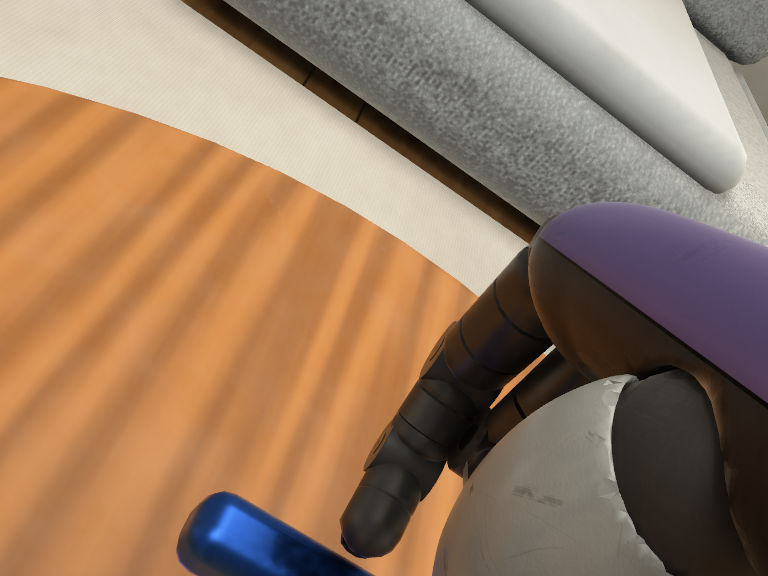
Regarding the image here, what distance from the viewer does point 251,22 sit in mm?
1605

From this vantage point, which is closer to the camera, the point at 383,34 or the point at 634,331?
the point at 634,331

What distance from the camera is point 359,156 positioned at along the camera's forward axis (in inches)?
58.74

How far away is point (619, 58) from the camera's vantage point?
4.672 ft

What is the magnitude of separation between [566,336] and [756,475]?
78mm

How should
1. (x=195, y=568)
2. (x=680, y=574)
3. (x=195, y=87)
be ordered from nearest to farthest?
1. (x=680, y=574)
2. (x=195, y=568)
3. (x=195, y=87)

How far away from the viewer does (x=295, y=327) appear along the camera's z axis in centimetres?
48.9

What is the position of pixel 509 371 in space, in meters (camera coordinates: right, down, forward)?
(0.045, 0.030, 0.254)

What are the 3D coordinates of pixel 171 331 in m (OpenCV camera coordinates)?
(-0.128, 0.026, 0.429)

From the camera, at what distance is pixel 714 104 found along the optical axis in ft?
5.311

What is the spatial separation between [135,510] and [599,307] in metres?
0.280

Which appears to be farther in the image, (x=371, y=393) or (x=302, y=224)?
(x=302, y=224)

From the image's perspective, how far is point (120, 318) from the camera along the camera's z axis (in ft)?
1.360

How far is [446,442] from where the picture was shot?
274mm

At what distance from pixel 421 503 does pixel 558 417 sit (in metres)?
0.344

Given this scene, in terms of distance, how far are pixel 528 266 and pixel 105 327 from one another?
0.284m

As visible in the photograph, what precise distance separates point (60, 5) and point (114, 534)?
1168 mm

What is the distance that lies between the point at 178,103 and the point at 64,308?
94.5cm

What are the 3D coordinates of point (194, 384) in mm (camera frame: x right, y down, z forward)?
(-111, 56, 416)

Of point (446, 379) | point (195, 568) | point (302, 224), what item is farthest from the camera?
point (302, 224)

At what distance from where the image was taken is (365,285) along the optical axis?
0.557 m

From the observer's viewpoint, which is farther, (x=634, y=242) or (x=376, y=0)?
(x=376, y=0)

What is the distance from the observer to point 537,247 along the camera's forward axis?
20.2cm
